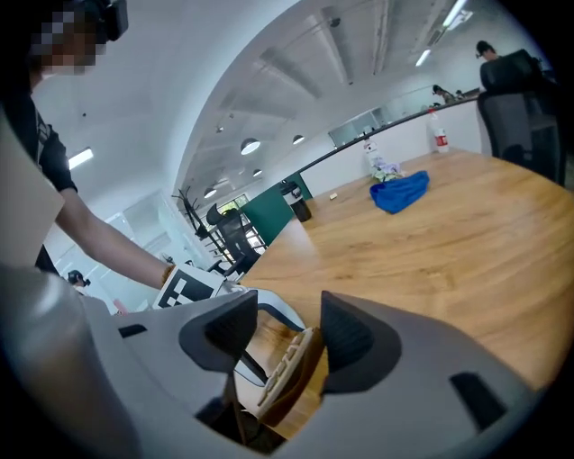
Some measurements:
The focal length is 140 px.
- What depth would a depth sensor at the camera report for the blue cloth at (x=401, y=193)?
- Roughly 340mm from the viewpoint.
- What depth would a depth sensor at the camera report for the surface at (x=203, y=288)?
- Roughly 147mm from the viewpoint.
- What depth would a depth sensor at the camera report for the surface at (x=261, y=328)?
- Roughly 244mm from the viewpoint.
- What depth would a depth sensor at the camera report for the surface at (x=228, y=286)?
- Roughly 174mm from the viewpoint.
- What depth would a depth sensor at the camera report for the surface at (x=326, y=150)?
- Roughly 5095mm from the viewpoint.
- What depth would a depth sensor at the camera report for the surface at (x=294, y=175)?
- Roughly 955mm from the viewpoint.
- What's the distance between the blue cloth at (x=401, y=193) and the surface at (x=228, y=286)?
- I'd say 508mm.
